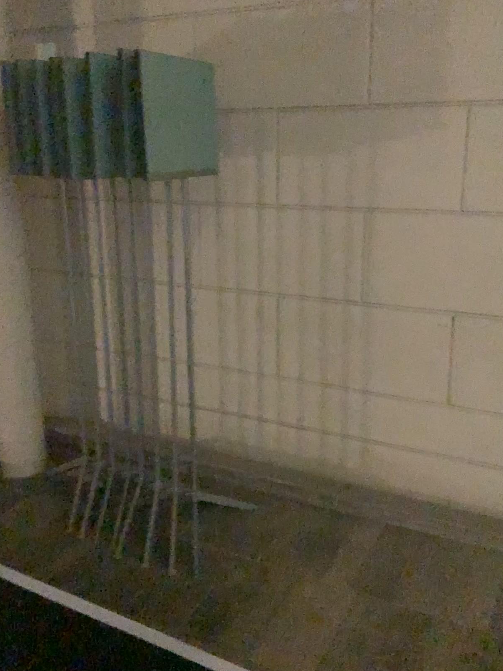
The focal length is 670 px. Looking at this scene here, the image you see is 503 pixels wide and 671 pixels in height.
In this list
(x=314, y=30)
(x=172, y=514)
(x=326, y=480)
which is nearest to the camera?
(x=314, y=30)

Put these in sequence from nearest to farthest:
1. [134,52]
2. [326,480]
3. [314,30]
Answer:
[134,52] → [314,30] → [326,480]

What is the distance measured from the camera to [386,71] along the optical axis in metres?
2.54

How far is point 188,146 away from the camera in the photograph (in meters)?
2.37

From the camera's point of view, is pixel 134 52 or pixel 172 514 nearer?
pixel 134 52

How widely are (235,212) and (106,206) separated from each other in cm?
69

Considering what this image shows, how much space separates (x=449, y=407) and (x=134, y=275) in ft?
5.27

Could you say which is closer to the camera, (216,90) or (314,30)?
(314,30)

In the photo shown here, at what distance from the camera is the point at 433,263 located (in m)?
2.66

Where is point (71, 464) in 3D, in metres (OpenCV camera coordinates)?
(-0.84, 0.60, 3.15)

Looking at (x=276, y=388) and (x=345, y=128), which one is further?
(x=276, y=388)

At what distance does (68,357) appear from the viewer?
12.0 feet

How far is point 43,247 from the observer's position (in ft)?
11.3

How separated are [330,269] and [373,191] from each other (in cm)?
39

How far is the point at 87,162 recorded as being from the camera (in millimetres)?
2305

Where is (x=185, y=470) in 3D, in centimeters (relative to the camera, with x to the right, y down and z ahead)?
(-31, 64, 320)

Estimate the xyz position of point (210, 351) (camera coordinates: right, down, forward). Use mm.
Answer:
(-200, 76, 3263)

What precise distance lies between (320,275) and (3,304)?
1.42m

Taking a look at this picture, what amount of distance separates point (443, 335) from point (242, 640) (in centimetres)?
138

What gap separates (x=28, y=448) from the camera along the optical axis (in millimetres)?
3132

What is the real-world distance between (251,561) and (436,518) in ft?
2.58

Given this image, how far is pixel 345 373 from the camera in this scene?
9.73 ft

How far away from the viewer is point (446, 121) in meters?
2.50
